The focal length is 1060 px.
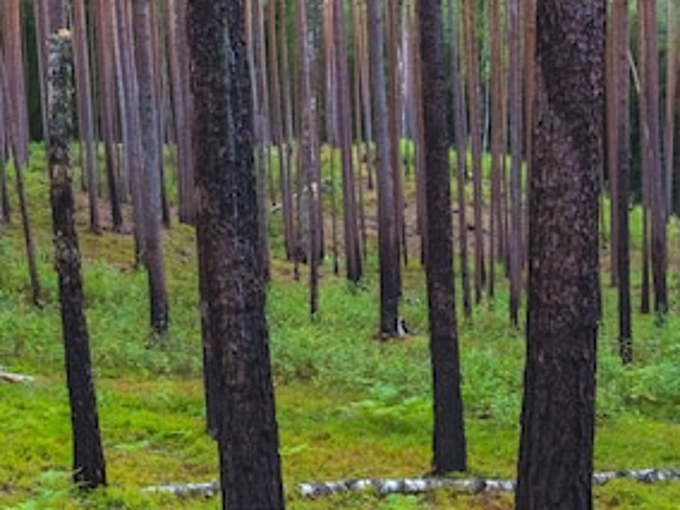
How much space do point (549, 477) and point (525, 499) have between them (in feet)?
0.59

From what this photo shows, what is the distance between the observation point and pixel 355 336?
725 inches

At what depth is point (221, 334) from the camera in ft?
17.2

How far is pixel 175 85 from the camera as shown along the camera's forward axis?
24.8 metres

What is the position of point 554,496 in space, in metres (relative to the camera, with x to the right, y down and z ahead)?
(1.04, 1.17, 5.12)

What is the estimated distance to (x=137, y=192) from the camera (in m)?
18.9

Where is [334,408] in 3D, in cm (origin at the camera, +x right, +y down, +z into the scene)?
(-7, 193, 1340)

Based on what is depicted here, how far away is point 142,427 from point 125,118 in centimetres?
1034

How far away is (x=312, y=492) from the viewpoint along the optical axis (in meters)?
9.70

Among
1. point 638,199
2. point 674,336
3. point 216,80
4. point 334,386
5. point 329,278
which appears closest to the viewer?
point 216,80

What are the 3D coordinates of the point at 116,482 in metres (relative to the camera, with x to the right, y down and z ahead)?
(-2.06, 2.09, 9.85)

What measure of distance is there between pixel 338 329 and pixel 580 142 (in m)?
14.2

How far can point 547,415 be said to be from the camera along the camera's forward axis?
512cm

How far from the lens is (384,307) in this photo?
1860cm

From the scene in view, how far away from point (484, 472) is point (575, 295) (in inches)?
229

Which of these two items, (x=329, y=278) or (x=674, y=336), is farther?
(x=329, y=278)

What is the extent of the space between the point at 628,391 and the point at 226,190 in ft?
33.5

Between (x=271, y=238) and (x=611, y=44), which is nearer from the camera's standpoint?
(x=611, y=44)

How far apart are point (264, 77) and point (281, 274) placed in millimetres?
4943

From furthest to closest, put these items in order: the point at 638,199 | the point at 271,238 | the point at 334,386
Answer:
the point at 638,199 → the point at 271,238 → the point at 334,386

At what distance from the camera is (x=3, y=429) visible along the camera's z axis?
11318 mm

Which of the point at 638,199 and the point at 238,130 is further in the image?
the point at 638,199

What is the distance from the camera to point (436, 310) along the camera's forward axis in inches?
391
